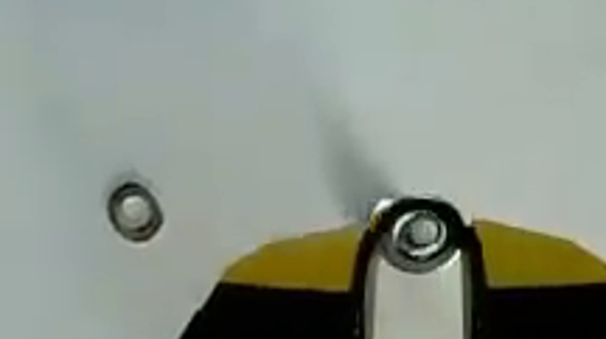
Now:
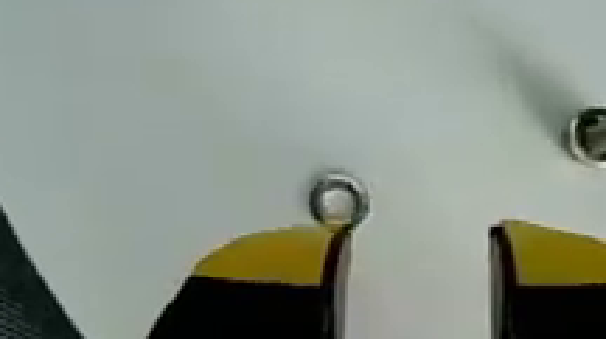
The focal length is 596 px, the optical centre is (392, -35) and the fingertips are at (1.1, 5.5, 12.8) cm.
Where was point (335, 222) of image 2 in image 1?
[129, 225]
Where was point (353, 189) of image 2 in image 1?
[151, 198]
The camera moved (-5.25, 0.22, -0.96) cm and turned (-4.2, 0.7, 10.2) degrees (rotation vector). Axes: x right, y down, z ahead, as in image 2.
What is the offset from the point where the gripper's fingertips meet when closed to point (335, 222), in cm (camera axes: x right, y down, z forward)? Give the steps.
Same point in image 1: (129, 225)
Lens distortion: too large to triangulate
Depth ~ 17.7 cm
Right of the camera ~ -1.8 cm
Down from the camera ~ 8.3 cm
From the fingertips = (right, down, depth) - fingertips = (-1.8, 8.3, 17.7) - (1.1, 5.5, 12.8) = (-2.9, 2.8, 4.9) cm
Would the fingertips close on that exact spot? no
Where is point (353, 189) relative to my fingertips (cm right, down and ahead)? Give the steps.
Same point in image 1: (151, 198)
Lens distortion: too large to triangulate
Depth ~ 18.2 cm
Right of the camera ~ -1.3 cm
Down from the camera ~ 7.3 cm
From the fingertips = (right, down, depth) - fingertips = (-1.3, 7.3, 18.2) - (1.1, 5.5, 12.8) = (-2.4, 1.8, 5.4) cm
Would the fingertips close on that exact spot? no
